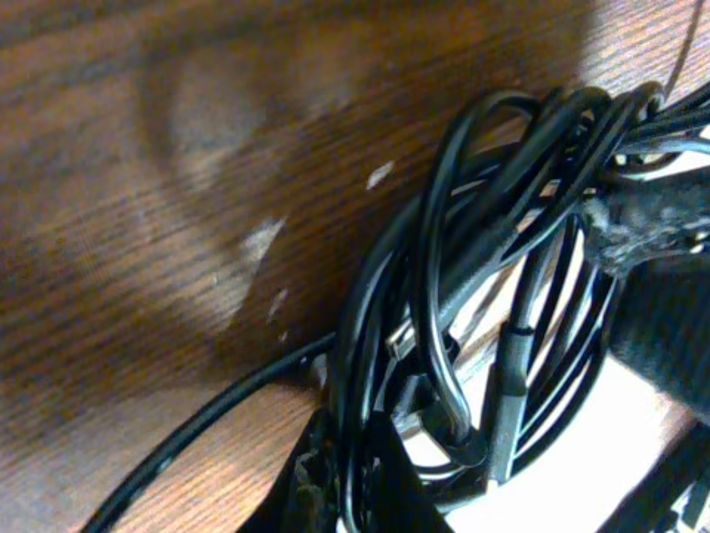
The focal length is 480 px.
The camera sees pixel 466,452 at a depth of 10.6 cm.
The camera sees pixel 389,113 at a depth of 8.3 cm.
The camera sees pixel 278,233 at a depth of 8.0 cm.
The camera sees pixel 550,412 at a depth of 13.5 cm.
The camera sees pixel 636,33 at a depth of 11.5 cm.
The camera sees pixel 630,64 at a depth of 11.9 cm.
